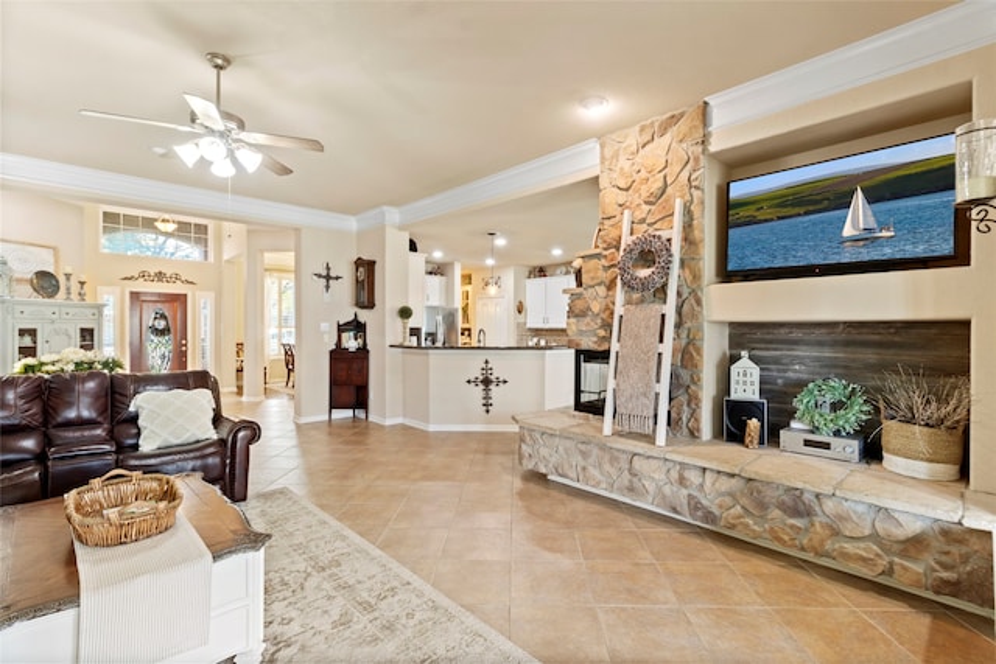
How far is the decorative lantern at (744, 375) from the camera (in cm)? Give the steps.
Edge pixels: (744, 350), (744, 399)
Real size ≈ 33.3 cm
Apparent size = 399 - 350 = 49 px
Focal length ≈ 460 px
Distance from the camera = focal length * real size / apparent size = 460 * 33.3 / 49 = 312.6 cm
